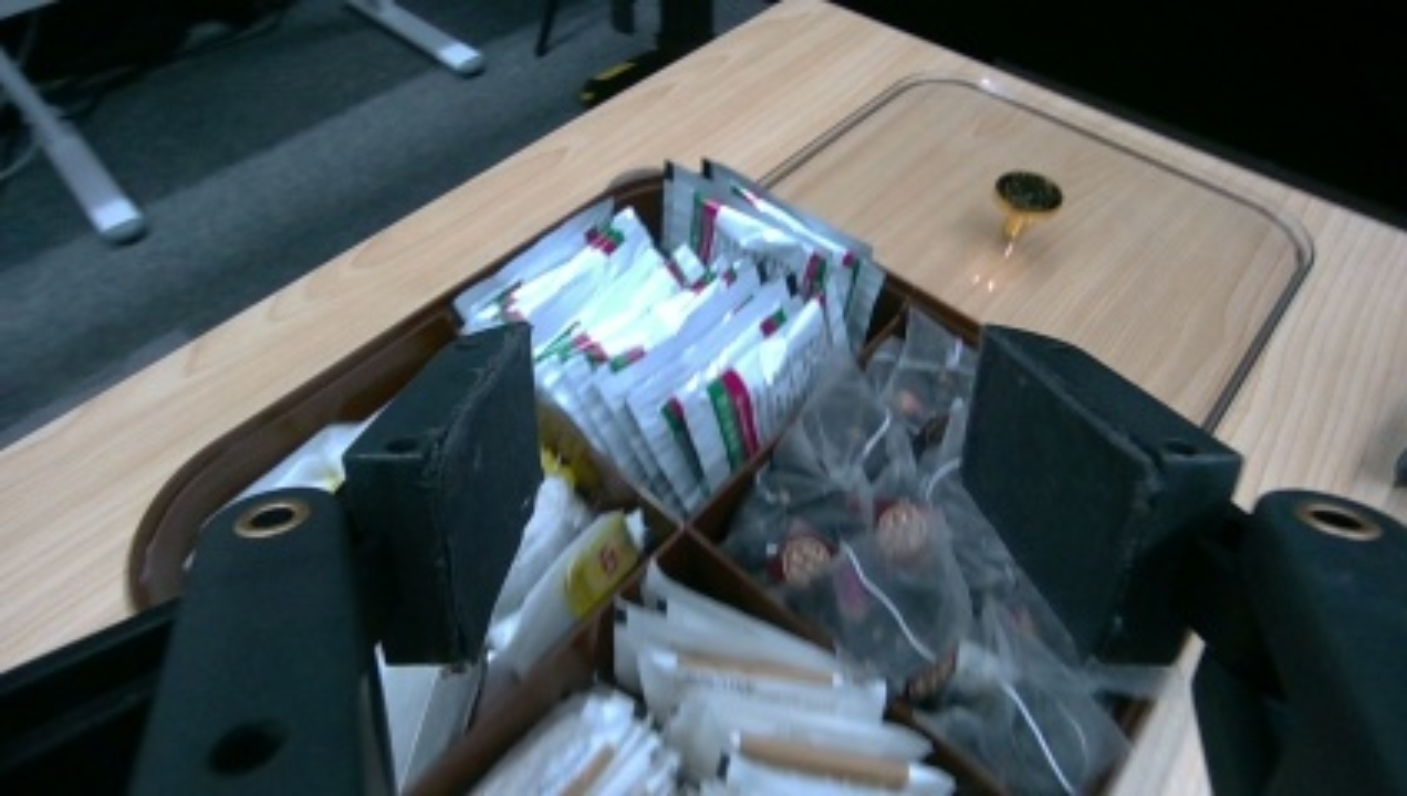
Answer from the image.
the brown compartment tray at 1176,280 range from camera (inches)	14.2
